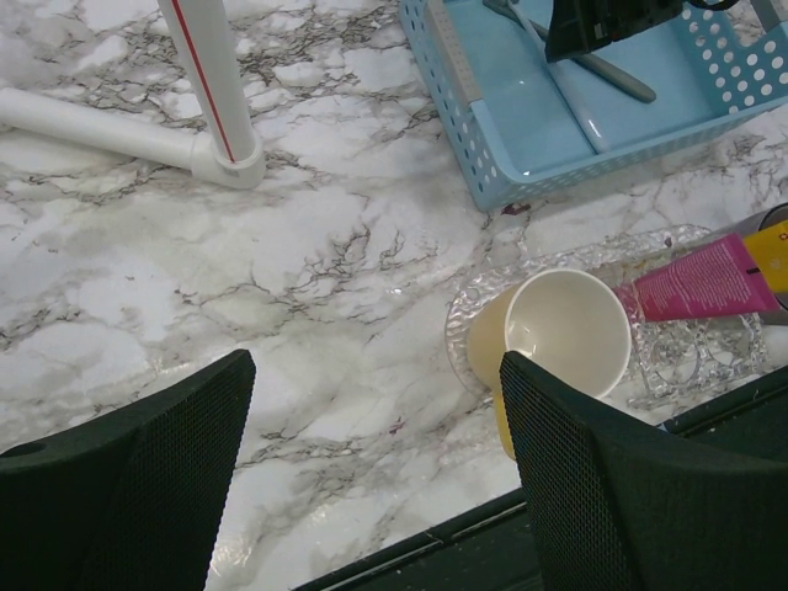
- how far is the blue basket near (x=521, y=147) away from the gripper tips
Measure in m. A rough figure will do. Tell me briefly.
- approx 0.33 meters
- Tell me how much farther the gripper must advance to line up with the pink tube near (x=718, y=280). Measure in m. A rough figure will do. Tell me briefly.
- About 0.10 meters along the axis.
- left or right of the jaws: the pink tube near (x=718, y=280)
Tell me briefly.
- Right, judging by the image.
